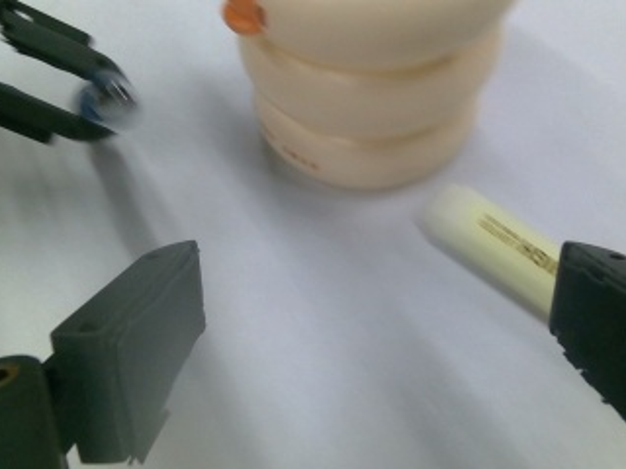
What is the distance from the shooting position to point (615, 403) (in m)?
0.076

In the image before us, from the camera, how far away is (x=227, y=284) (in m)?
0.174

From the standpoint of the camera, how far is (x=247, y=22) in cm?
12.9

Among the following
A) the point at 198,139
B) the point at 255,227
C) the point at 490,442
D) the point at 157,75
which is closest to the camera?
the point at 490,442

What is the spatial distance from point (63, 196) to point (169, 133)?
0.184 ft

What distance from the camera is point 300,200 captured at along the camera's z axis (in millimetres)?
191

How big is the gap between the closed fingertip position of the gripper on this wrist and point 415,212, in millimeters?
80

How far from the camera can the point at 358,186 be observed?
7.14 inches

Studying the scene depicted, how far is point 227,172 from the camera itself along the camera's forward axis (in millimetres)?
202

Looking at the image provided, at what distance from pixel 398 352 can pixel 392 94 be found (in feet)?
0.301

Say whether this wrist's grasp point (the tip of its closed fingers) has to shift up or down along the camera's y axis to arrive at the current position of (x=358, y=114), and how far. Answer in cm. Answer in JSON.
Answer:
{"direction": "up", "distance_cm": 4.7}

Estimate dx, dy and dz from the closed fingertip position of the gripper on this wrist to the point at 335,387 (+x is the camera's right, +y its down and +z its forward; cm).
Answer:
(-0.7, 4.9, 4.1)

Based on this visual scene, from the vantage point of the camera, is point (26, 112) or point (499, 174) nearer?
point (26, 112)

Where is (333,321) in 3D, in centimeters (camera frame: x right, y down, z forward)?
(0.8, 3.4, 16.4)

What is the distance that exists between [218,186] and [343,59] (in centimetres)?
9.3

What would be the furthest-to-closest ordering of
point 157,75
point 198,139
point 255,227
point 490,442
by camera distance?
1. point 157,75
2. point 198,139
3. point 255,227
4. point 490,442

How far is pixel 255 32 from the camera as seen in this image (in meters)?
0.131

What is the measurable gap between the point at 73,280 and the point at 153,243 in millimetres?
35

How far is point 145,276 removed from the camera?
0.080 m

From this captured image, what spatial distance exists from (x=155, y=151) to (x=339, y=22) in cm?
12.9

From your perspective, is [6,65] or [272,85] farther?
[6,65]

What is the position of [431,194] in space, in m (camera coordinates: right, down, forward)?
(0.053, -0.018, 0.188)

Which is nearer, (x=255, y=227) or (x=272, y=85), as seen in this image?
(x=272, y=85)

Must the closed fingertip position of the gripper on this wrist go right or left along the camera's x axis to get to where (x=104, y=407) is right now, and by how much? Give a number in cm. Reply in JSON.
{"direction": "left", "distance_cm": 4.6}

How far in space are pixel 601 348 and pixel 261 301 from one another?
0.119m

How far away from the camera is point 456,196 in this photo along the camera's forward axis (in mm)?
171

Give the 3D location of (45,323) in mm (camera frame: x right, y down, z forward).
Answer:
(-104, 35, 172)
